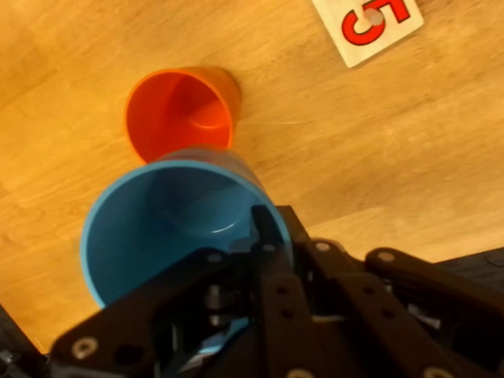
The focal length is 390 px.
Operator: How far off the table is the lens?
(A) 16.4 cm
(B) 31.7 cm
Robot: (B) 31.7 cm
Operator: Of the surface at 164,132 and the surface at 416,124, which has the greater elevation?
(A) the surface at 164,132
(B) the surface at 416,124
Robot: (A) the surface at 164,132
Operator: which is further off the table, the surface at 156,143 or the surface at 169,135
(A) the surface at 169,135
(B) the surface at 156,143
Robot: (B) the surface at 156,143
